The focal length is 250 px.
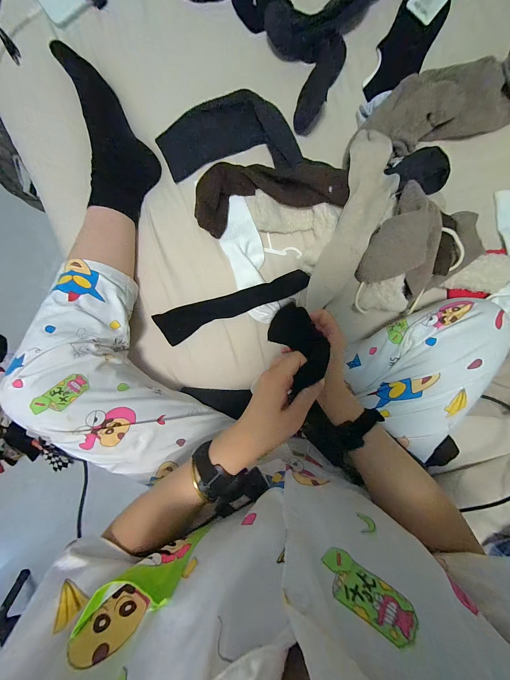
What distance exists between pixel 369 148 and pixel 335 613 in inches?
21.54

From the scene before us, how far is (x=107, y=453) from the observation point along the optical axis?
371mm

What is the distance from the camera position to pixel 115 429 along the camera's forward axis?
0.369m

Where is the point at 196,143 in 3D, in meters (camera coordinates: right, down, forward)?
(-0.107, -0.356, 0.459)

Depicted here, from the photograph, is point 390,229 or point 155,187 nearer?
point 390,229

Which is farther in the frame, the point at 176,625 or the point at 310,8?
the point at 310,8

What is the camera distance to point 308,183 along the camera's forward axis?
435 mm

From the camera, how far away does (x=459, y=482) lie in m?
0.473

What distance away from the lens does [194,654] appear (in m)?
0.154

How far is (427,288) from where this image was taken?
45.6 cm

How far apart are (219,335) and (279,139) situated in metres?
0.358

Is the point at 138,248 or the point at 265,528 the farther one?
the point at 138,248

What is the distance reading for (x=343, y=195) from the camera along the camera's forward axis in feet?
1.421

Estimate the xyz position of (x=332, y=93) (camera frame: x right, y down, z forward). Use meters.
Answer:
(0.137, -0.441, 0.460)

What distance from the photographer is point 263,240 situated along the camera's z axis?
0.480 metres

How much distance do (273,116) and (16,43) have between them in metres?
0.453

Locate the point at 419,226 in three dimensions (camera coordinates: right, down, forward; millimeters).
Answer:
(221, -153, 343)

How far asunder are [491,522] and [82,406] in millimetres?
717

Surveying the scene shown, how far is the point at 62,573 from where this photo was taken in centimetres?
24.0

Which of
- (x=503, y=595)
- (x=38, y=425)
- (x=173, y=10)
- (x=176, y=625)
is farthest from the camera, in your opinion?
(x=173, y=10)

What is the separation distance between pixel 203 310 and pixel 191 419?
20.9 cm

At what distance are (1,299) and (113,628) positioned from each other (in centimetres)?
168.2

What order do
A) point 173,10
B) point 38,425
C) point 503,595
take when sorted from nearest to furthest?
point 503,595 → point 38,425 → point 173,10
